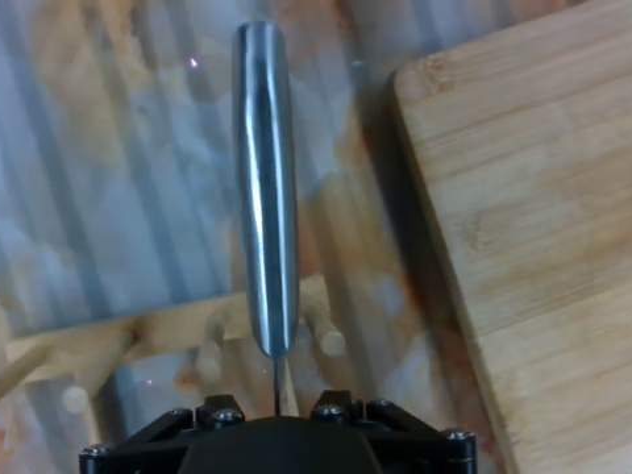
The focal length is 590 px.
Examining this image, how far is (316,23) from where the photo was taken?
1.001 ft

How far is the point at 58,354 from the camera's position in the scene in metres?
0.295

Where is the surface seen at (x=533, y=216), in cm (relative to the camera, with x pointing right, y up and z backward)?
(10.9, 1.0, -30.6)

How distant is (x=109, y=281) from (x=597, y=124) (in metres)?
0.258

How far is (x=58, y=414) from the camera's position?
0.299m

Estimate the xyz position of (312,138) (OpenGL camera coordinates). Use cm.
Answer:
(-0.2, 5.1, -30.8)

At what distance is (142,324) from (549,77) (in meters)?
0.238

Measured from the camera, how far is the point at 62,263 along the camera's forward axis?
0.967 feet

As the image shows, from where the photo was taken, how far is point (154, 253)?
30.1 cm

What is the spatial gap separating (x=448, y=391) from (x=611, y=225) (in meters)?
0.119

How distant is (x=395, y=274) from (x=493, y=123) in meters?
0.090

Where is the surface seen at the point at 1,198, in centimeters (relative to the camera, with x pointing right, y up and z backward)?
(-15.6, 1.9, -28.9)

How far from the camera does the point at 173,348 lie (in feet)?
0.979

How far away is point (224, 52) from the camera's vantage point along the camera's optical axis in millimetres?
300

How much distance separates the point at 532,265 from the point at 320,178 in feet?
0.380

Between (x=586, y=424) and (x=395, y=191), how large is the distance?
0.155 meters

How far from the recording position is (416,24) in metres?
0.311

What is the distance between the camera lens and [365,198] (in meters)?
0.313
